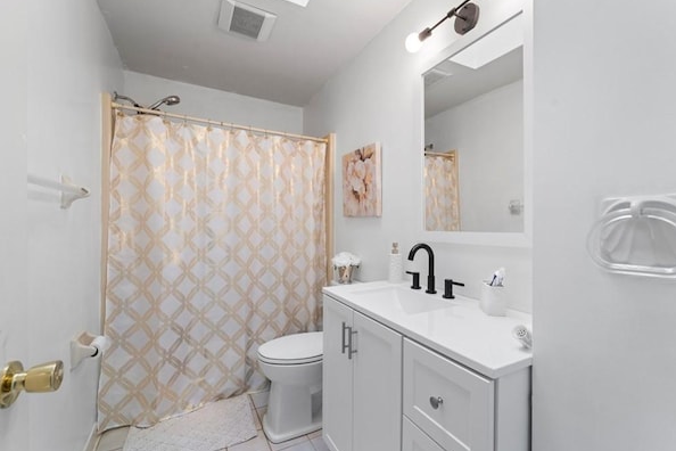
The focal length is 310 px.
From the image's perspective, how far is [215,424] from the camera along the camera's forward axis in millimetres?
1833

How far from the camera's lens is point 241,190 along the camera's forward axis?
7.17 ft

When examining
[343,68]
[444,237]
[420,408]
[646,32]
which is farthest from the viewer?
[343,68]

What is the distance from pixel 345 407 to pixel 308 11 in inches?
81.6

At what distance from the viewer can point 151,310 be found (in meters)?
1.92

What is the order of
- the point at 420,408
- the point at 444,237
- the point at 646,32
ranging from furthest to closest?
the point at 444,237 → the point at 420,408 → the point at 646,32

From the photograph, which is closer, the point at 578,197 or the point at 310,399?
the point at 578,197

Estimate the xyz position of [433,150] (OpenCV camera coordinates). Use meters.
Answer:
(0.49, -0.38, 1.53)

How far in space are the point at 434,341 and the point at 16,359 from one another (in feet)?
2.82

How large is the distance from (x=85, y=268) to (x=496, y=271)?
191cm

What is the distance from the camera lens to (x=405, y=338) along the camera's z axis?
0.95 m

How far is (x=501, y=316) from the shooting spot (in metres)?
1.11

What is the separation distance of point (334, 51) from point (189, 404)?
2.55m

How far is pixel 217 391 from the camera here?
2060 millimetres

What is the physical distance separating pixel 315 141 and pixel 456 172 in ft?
4.33

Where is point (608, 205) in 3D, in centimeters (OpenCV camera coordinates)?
(53, -4, 58)

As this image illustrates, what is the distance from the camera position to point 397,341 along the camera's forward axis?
0.98 m

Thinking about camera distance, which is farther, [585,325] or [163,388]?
[163,388]

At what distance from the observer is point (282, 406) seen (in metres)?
1.73

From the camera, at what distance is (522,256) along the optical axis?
1.13m

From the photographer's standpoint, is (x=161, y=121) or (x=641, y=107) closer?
(x=641, y=107)

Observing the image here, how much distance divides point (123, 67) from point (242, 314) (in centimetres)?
209

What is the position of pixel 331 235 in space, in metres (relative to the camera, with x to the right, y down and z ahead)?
(-0.04, 0.08, 2.45)
